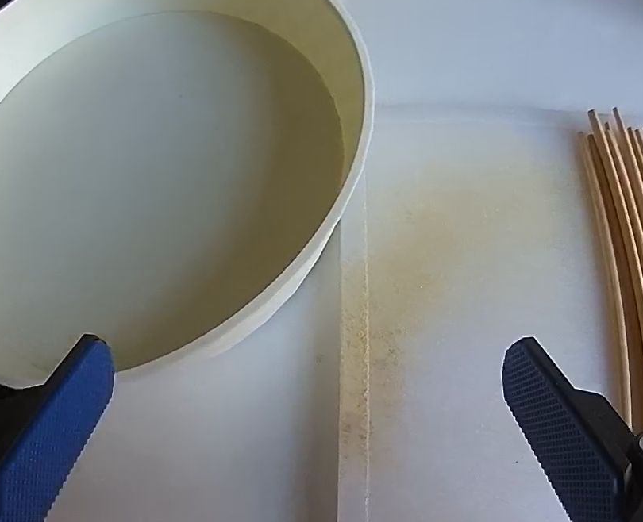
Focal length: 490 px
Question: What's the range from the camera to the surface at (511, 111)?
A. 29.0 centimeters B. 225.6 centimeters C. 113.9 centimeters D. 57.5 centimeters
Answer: A

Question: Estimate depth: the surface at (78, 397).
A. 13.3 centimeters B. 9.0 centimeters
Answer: B

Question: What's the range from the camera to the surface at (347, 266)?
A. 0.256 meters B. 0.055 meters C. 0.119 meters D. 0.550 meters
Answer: A

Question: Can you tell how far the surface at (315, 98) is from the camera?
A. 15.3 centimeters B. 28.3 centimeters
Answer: B

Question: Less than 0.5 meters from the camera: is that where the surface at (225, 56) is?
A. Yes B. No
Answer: A

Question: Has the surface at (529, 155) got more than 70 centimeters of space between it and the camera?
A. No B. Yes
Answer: A

